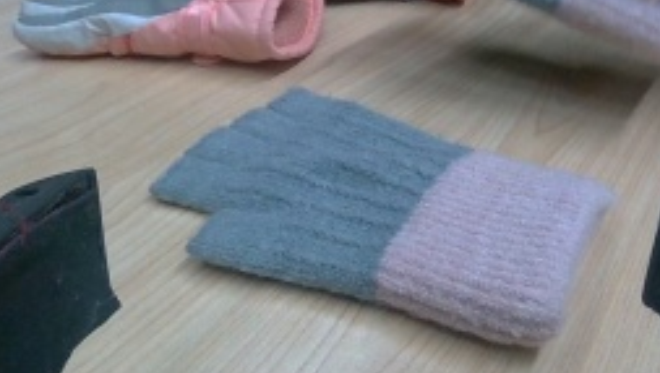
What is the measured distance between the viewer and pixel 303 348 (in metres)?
0.16

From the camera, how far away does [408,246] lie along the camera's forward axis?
176 millimetres

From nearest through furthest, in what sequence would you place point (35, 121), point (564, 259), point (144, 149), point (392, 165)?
point (564, 259), point (392, 165), point (144, 149), point (35, 121)

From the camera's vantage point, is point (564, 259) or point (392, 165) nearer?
point (564, 259)

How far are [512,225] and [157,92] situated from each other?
0.21m

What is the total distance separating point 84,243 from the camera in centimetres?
8.7

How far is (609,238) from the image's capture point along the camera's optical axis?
197 millimetres

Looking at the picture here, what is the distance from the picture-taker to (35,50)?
1.158ft

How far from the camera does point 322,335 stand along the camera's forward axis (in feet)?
0.55

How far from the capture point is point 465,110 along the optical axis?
0.28 meters

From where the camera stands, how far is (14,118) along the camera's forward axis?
0.29 metres

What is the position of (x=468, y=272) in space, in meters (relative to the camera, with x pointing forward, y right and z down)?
(0.164, 0.040, 0.025)

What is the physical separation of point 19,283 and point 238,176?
0.491ft

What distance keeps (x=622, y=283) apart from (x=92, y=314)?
0.518ft

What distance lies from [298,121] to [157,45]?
5.02 inches

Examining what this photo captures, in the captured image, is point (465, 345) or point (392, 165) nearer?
point (465, 345)

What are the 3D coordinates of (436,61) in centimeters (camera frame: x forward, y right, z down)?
(32.6, 6.2, -7.2)
